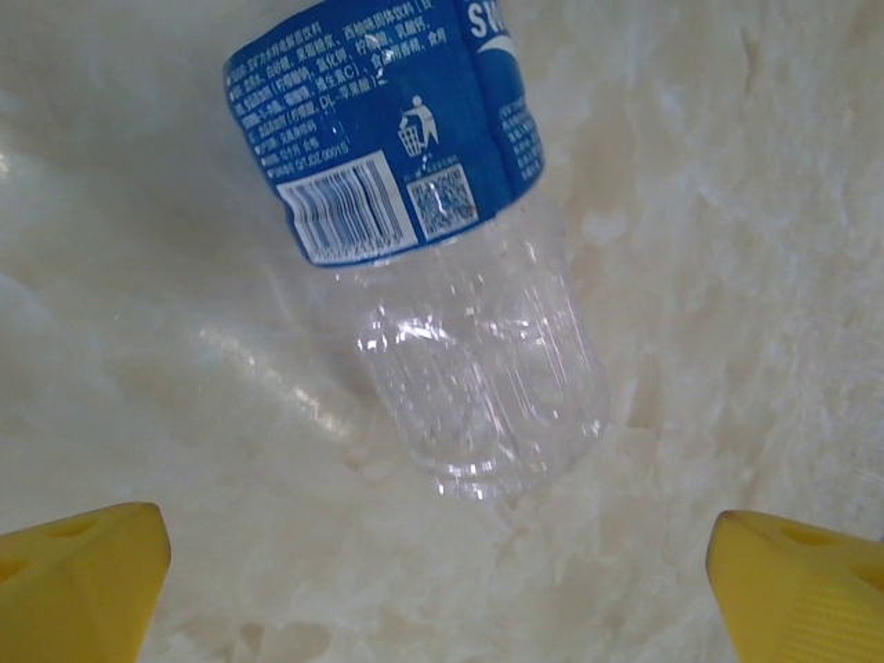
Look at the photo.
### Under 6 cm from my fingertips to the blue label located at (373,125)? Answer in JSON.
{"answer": false}

